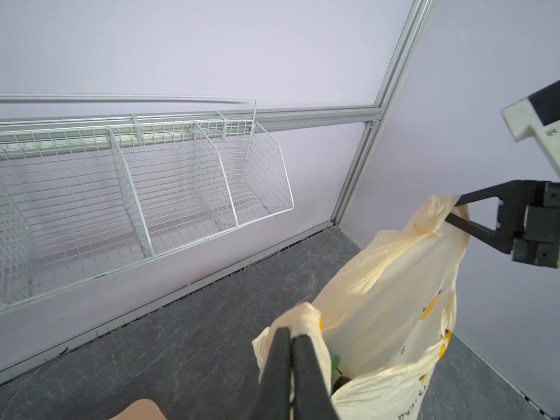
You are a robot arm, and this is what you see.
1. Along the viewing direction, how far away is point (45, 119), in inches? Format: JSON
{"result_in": 11.0}
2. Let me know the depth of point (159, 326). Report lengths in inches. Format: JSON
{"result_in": 19.9}
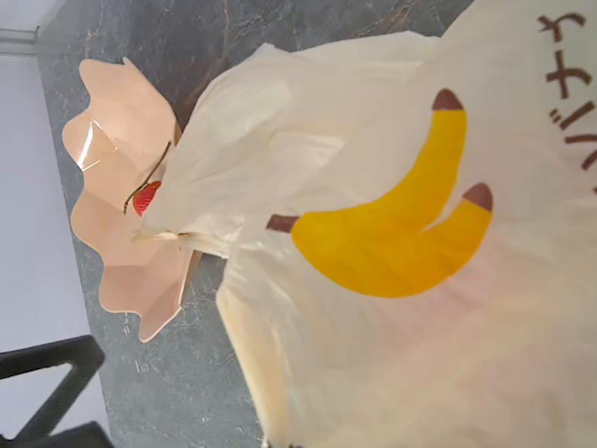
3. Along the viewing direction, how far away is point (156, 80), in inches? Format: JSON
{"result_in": 18.1}
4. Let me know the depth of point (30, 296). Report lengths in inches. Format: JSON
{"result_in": 28.5}
